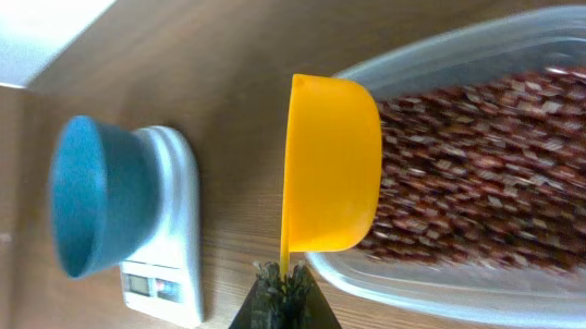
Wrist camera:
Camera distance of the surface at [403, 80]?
7.0 in

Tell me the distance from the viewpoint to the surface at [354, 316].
10.2 in

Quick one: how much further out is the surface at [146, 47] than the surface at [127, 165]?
6.6 in

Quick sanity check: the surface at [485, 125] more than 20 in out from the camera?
no

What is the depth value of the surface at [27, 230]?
34.4 in

